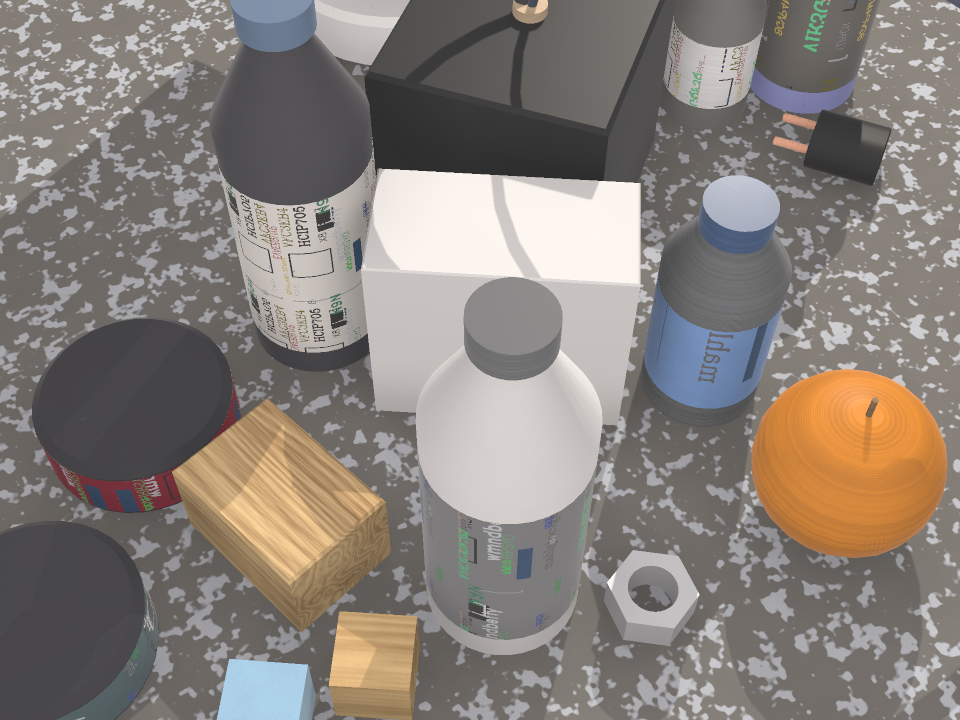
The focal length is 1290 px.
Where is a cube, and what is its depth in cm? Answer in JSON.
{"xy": [375, 665], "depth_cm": 48.1}
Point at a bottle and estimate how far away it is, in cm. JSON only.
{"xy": [506, 473], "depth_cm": 41.1}
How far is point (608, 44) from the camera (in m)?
0.556
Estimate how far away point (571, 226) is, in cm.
51.8
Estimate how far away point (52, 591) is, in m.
0.493
